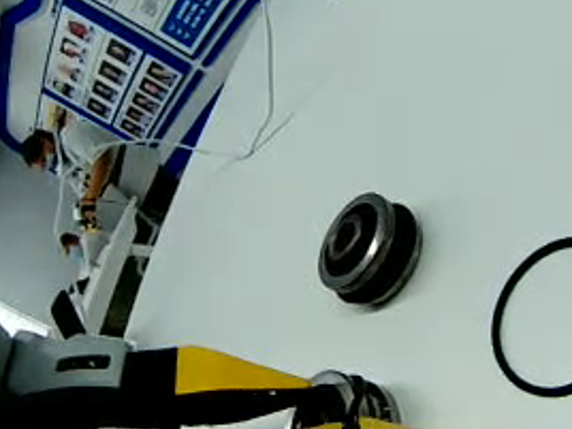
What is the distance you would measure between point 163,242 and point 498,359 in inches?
25.44

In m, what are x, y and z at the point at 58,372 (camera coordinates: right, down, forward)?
(-0.094, 0.063, 0.159)

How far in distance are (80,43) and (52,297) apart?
8.222 feet

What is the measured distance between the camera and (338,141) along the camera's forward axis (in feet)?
0.937

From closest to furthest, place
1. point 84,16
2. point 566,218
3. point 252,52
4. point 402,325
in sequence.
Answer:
point 566,218 < point 402,325 < point 252,52 < point 84,16

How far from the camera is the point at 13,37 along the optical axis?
3.025m

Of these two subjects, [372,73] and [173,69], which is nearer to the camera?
[372,73]

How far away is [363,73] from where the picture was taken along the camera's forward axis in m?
0.304

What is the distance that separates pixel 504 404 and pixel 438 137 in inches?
4.79

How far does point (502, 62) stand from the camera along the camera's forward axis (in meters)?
0.172

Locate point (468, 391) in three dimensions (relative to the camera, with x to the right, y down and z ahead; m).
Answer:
(0.052, 0.052, 0.117)

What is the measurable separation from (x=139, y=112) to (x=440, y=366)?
3.640 m

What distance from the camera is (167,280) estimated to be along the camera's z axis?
0.553 meters

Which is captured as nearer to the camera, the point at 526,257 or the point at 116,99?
the point at 526,257

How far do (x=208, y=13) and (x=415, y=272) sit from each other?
2747mm

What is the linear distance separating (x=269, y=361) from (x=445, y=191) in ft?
0.420

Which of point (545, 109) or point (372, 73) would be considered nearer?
point (545, 109)

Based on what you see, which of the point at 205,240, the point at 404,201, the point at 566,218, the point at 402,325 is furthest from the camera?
the point at 205,240

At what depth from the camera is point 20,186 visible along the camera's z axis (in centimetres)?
429.1

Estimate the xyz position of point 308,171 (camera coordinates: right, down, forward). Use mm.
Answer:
(15, -29, 305)

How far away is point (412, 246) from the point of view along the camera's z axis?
16.3cm

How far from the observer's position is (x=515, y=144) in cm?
14.5

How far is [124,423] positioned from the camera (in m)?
0.158
